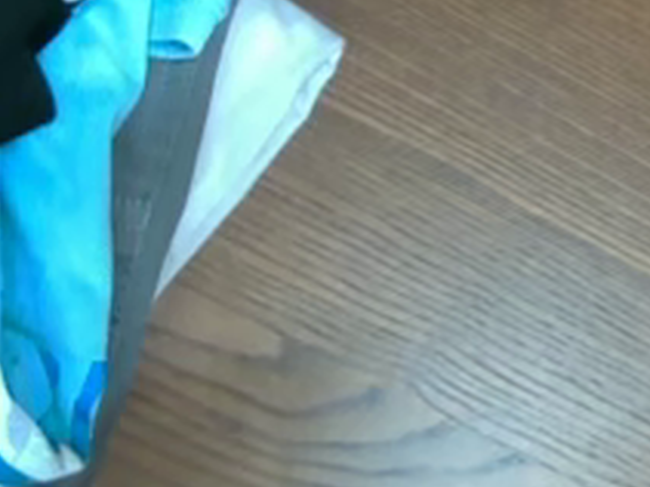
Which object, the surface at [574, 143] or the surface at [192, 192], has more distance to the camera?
The surface at [574, 143].
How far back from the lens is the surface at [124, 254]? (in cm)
~32.4 cm.
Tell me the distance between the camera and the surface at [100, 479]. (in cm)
~37.1 cm.
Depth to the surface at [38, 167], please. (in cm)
~30.2 cm.
